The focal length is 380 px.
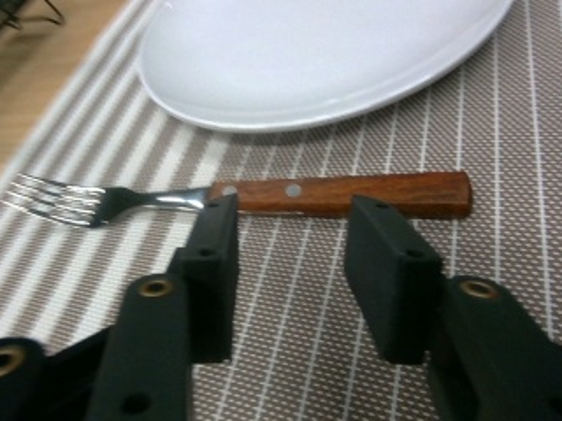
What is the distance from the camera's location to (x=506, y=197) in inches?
5.36

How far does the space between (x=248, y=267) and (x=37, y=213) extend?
12.8cm

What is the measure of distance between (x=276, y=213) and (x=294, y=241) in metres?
0.013

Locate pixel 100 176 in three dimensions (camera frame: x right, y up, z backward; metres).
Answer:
(-0.096, 0.018, -0.197)

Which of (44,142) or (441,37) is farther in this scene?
(44,142)

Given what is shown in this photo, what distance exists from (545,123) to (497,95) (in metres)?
0.022

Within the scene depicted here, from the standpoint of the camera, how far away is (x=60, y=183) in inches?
7.97

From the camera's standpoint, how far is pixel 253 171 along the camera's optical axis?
0.563 ft

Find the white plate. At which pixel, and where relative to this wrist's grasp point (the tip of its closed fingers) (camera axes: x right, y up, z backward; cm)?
(306,53), offset (1.2, 9.2, -9.1)

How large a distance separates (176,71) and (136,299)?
0.588 ft

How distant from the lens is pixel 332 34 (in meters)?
0.207

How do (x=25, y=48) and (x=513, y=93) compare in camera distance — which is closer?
(x=513, y=93)

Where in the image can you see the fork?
(236, 195)

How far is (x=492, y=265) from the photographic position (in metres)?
0.125

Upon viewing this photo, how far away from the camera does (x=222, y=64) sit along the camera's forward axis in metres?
0.217

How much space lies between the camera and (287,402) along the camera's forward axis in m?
0.117

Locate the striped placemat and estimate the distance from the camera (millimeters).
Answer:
(552, 132), 145 millimeters

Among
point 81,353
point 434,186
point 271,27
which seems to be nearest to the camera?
point 81,353

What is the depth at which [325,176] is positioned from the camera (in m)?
0.160

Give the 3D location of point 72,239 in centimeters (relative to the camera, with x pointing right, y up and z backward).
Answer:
(-10.1, -1.4, -17.7)
